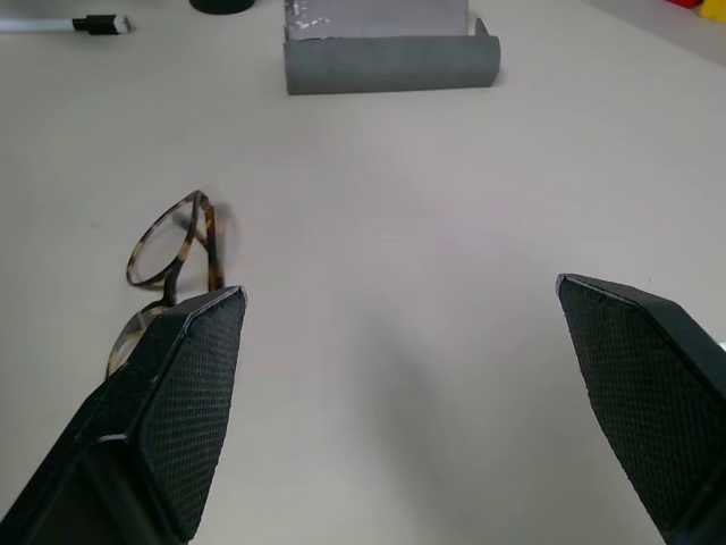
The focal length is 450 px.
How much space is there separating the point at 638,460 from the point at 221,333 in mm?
75

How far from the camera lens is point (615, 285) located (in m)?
0.085

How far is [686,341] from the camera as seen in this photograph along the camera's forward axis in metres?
0.065

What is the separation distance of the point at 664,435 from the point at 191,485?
72 mm

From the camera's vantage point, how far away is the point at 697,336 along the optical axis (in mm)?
66

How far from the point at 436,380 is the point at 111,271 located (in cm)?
16.7

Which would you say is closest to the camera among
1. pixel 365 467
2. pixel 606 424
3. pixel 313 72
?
pixel 606 424

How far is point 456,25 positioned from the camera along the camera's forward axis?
0.380 meters

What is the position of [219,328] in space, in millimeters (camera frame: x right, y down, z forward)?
(-26, 10, 82)

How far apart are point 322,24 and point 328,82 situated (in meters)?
0.086

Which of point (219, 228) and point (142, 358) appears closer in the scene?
point (142, 358)

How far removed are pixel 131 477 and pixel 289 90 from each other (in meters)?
0.300

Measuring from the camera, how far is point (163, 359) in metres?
0.064

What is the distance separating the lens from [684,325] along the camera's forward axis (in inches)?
2.67

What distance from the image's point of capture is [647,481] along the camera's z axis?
0.070 metres

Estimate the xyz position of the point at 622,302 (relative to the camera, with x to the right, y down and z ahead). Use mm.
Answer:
(45, 5, 77)

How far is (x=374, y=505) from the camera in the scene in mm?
160

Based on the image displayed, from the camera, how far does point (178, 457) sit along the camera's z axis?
0.211 ft

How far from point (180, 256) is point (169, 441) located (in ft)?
0.483

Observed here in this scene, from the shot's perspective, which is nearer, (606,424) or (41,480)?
(41,480)

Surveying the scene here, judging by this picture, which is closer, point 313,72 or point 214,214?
point 214,214

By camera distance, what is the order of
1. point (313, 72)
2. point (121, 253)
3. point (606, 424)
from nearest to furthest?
point (606, 424) → point (121, 253) → point (313, 72)

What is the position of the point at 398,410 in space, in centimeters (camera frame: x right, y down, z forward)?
(1.6, 5.5, 18.0)
